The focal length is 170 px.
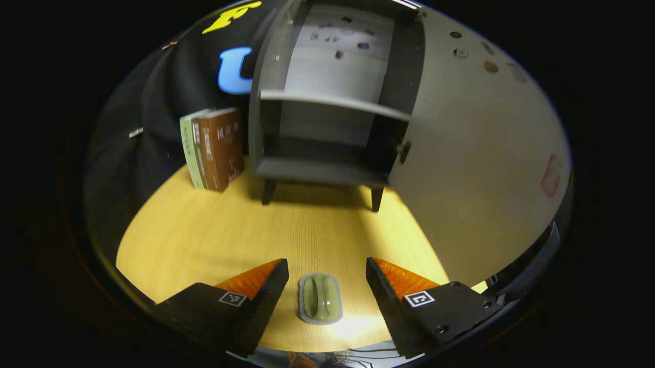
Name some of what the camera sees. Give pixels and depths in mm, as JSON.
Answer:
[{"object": "bench", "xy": [215, 240], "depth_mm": 295}]

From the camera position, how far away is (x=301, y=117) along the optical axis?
566 millimetres

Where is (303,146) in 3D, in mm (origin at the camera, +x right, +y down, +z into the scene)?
(-79, -154, 535)

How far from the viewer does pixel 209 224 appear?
1.071ft

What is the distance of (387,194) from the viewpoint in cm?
56.7

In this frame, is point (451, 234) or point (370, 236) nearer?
point (451, 234)

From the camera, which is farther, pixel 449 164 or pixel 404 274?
pixel 449 164

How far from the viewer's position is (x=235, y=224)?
0.352 m

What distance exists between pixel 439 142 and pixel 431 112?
82mm

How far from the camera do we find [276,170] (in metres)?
0.381

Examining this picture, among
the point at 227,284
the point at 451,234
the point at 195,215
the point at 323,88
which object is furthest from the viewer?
the point at 323,88

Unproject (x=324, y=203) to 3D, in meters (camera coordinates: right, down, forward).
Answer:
(-0.007, 0.058, 0.478)

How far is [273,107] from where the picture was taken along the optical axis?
1.326 feet

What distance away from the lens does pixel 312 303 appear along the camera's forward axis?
0.708 feet

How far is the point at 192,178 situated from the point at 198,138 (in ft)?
0.545

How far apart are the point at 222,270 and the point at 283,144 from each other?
463mm

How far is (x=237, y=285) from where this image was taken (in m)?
0.081

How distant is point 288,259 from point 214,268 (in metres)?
0.165
